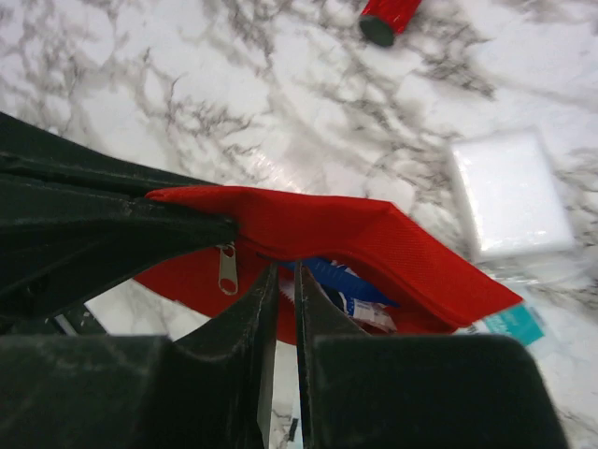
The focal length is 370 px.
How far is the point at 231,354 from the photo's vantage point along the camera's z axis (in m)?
0.069

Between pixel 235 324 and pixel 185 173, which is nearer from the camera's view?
pixel 235 324

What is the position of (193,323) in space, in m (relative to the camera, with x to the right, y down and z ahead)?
(-0.093, 0.083, 0.316)

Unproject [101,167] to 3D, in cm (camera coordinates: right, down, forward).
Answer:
(-5.8, -1.7, 10.5)

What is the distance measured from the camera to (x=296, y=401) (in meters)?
0.288

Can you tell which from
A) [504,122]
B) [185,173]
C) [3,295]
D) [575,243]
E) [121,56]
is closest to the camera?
[3,295]

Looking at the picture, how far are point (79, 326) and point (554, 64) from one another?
476 millimetres

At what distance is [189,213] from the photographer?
117 millimetres

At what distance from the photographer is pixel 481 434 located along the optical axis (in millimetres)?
29

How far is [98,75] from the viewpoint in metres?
0.385

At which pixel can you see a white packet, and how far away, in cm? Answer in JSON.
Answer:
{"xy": [508, 192], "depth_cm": 26.8}

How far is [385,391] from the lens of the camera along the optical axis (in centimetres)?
3.1

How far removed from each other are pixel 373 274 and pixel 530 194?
16.8 centimetres

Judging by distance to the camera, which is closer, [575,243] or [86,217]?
[86,217]

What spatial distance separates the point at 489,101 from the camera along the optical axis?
1.010 ft

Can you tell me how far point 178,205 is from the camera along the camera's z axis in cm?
11.5

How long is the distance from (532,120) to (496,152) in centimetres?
5.6

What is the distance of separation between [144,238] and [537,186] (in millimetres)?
270
